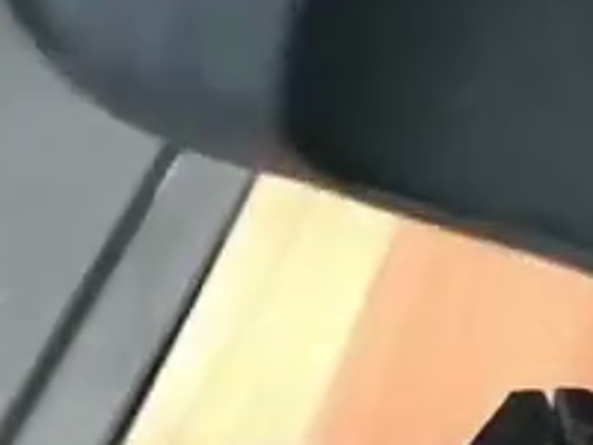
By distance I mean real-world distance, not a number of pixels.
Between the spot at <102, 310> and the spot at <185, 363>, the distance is 165.3 cm.
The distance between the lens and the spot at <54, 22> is 20.6 cm.
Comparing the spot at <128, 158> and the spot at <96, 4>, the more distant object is the spot at <128, 158>.
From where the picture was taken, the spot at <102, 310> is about 202.7 cm away.
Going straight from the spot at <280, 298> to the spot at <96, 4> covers 22.3 cm.
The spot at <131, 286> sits 201.9 cm from the camera.
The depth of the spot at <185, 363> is 41.4 cm.
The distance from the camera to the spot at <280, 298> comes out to 40.3 cm.
